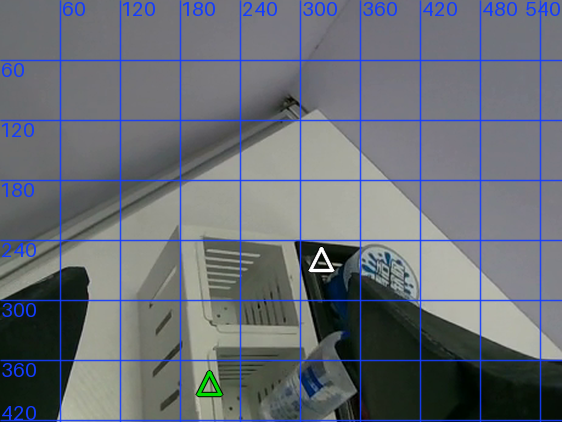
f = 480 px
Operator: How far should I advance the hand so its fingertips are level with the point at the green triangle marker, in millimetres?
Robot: It's 41 mm.
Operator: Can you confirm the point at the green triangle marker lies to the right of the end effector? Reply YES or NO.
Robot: NO
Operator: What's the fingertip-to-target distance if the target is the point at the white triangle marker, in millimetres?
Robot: 294 mm away.
